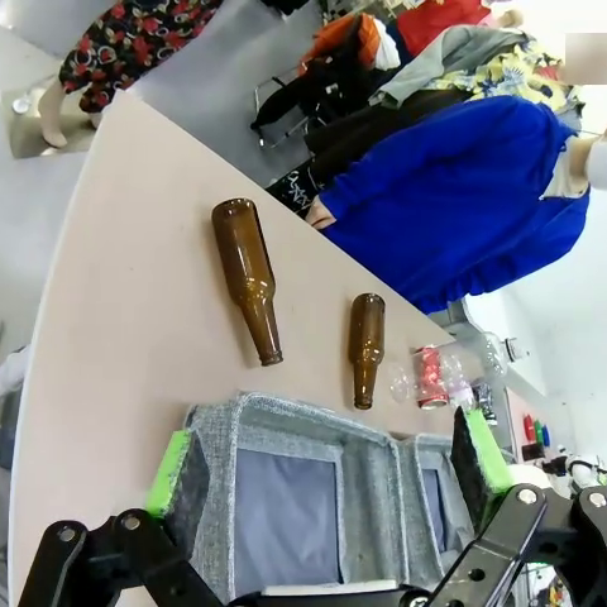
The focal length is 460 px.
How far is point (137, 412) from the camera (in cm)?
37.7
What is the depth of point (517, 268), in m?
1.067
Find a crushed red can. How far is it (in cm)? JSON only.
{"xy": [431, 395], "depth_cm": 84.2}
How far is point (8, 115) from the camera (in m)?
1.176
